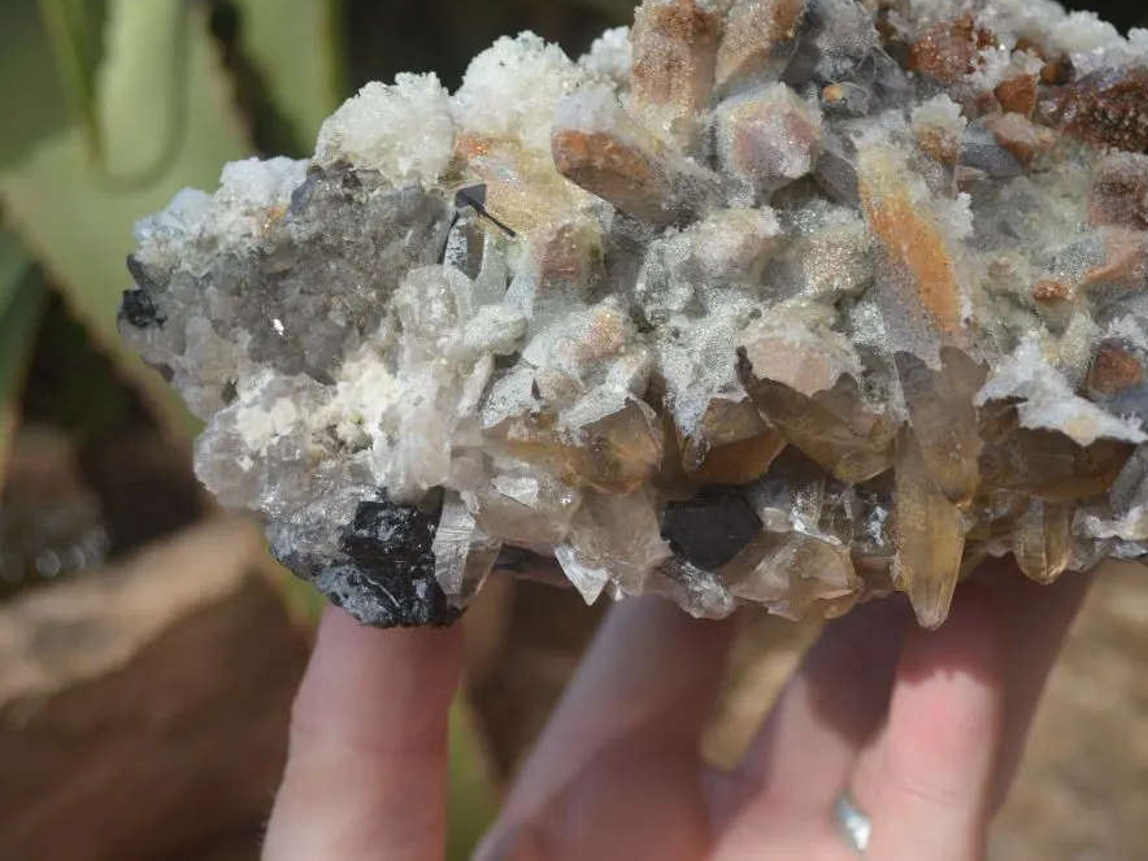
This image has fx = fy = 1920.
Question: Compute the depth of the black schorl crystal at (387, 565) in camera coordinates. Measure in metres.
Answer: 0.213m.

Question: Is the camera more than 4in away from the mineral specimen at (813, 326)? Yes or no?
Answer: Yes.

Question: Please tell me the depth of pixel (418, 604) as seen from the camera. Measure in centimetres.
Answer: 21.3cm.

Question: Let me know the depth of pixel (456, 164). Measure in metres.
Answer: 0.219m.

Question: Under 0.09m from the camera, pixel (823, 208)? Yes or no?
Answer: No.

